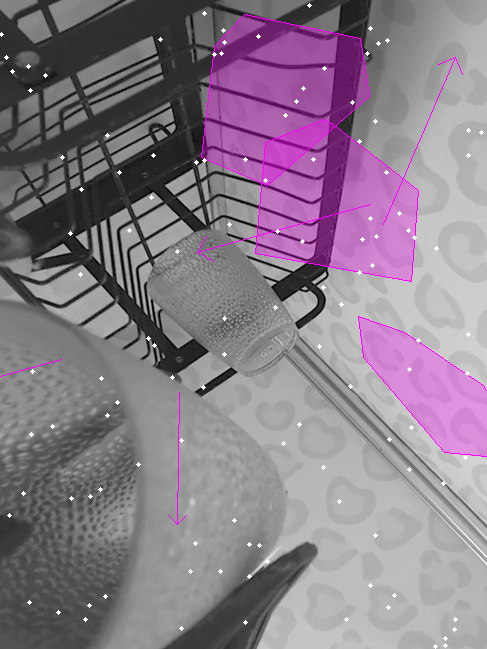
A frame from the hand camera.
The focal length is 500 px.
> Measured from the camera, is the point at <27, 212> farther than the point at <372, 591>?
No
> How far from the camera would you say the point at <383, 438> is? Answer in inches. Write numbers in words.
Twenty-nine inches
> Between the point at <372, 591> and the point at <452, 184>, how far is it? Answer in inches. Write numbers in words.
Twenty-two inches
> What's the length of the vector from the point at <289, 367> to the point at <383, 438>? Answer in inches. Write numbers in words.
Seven inches
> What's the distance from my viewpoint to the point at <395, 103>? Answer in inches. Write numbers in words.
Sixteen inches
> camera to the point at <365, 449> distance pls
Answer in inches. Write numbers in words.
Thirty inches
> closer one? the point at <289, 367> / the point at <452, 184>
The point at <452, 184>
